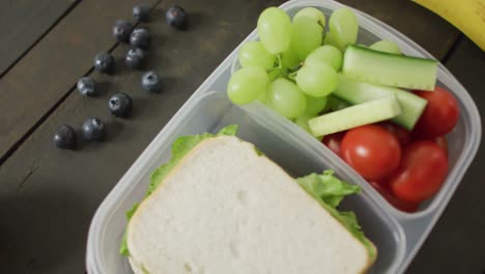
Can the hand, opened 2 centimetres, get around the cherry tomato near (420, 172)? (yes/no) No.
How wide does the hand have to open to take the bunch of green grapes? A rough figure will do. 6 centimetres or so.
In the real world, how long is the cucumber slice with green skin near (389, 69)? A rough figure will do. Approximately 5 centimetres.
